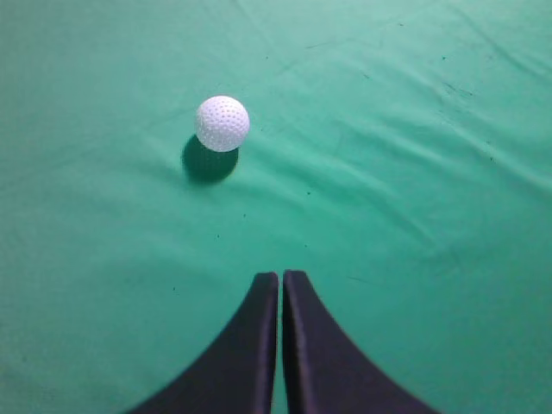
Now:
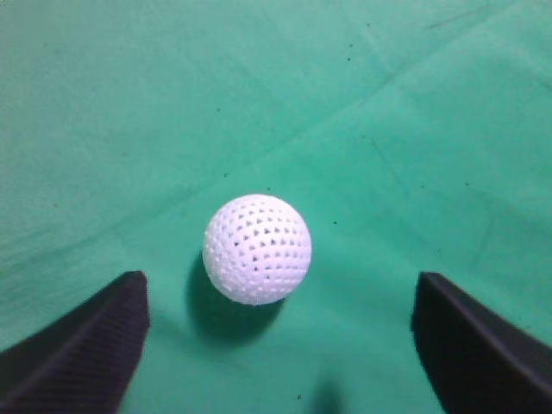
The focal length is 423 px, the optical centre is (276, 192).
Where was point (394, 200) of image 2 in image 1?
[292, 121]
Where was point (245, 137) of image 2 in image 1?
[213, 87]
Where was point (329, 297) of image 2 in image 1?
[259, 164]
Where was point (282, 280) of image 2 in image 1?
[234, 123]
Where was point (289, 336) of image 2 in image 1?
[238, 182]
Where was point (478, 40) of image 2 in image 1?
[329, 55]
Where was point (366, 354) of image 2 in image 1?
[281, 193]
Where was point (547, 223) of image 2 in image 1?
[371, 137]
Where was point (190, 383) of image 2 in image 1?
[182, 202]
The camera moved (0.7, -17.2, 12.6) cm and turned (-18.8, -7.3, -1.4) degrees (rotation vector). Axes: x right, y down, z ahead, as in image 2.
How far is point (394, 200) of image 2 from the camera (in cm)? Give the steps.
Match in image 1: (292, 121)
Lens distortion: small
Corrected for the turn = (292, 121) rotated by (18.8, 7.3, 1.4) degrees = (356, -37)
Parallax in y = -37 - 200 = -237 px
Pixels from centre = -37 - 192 = -229 px
Depth = (focal length * move down - pixels from centre * move ahead) / parallax = (423 * (-17.2) - (-229) * 12.6) / (-237) = (-7275.6 - (-2885.4)) / (-237) = -4390.2 / (-237) = 18.5 cm
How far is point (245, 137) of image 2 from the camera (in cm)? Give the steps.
Match in image 1: (213, 87)
Lens distortion: small
Corrected for the turn = (213, 87) rotated by (18.8, 7.3, 1.4) degrees = (267, -79)
Parallax in y = -79 - 137 = -216 px
Pixels from centre = -79 - 192 = -271 px
Depth = (focal length * move down - pixels from centre * move ahead) / parallax = (423 * (-17.2) - (-271) * 12.6) / (-216) = (-7275.6 - (-3414.6)) / (-216) = -3861 / (-216) = 17.9 cm
